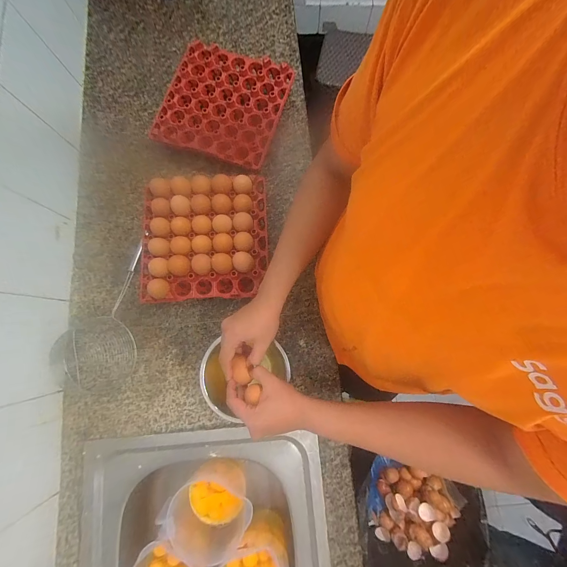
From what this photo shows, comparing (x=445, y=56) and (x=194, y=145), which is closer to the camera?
(x=445, y=56)

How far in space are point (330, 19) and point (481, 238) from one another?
139.8 centimetres

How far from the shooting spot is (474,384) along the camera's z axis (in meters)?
0.23

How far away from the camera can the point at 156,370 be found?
1.929 feet

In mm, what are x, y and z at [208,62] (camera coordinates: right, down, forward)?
(-192, -565, 666)

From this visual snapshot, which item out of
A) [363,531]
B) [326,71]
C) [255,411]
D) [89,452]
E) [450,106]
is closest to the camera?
[450,106]

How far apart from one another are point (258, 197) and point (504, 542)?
4.049 feet

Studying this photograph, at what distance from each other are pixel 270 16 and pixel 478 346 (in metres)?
1.03

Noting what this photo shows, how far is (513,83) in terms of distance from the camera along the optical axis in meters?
0.15

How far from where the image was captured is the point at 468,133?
0.17m

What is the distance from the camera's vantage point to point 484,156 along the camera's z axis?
0.16 metres

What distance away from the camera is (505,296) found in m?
0.18

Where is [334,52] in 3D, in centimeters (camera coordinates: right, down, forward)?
(20.6, -93.5, 105.6)

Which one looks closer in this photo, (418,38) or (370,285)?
(418,38)

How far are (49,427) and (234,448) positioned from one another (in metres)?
0.39

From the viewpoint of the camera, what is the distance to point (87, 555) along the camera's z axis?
53.3 cm

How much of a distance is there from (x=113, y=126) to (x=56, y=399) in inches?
27.09

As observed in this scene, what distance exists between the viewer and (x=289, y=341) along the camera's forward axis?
0.59 metres

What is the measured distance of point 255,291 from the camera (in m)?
0.57

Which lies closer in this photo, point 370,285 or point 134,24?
point 370,285

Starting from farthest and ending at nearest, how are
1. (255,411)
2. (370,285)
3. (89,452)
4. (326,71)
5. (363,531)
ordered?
(326,71)
(363,531)
(89,452)
(255,411)
(370,285)

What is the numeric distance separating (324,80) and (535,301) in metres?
1.16

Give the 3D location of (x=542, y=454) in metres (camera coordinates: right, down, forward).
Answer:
(0.241, 0.159, 0.243)
